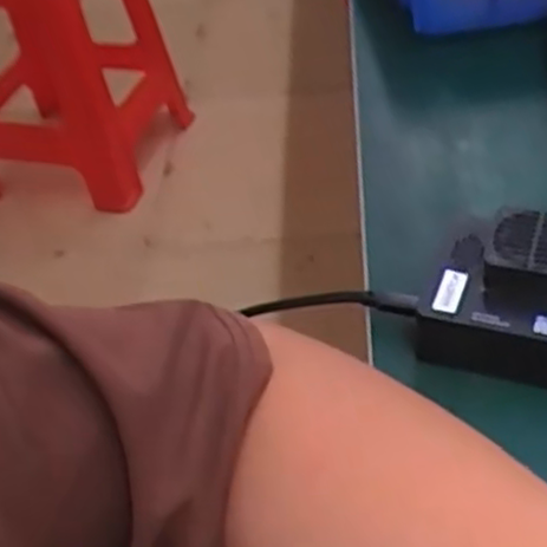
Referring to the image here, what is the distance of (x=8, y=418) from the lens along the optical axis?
0.24m

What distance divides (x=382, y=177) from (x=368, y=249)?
0.06 m

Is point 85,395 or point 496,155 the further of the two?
point 496,155

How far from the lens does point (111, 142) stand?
167.3 cm

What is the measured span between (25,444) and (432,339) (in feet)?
0.66

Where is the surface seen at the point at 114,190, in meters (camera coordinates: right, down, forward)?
(-0.314, -0.163, 1.687)

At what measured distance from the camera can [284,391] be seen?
0.30 metres

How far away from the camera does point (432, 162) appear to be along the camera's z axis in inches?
19.95

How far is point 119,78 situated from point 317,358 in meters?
1.64

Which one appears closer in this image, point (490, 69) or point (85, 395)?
point (85, 395)

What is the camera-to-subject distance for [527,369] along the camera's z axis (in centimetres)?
37.0

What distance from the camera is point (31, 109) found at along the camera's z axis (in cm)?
191.0

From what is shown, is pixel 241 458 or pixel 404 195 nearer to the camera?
pixel 241 458

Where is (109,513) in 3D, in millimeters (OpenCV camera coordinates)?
(-50, 73, 259)

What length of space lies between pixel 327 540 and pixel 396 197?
0.908 ft

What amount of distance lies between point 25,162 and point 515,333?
1417 millimetres

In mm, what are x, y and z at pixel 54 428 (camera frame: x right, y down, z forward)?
(-63, 45, 248)

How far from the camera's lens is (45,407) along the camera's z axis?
0.817 feet

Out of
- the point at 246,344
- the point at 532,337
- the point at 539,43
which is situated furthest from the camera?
the point at 539,43

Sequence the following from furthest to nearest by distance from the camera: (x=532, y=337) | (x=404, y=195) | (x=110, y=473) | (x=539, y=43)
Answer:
1. (x=539, y=43)
2. (x=404, y=195)
3. (x=532, y=337)
4. (x=110, y=473)

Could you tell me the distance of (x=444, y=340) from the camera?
378 millimetres

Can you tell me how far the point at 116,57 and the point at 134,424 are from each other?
1670 millimetres

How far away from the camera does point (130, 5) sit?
66.42 inches
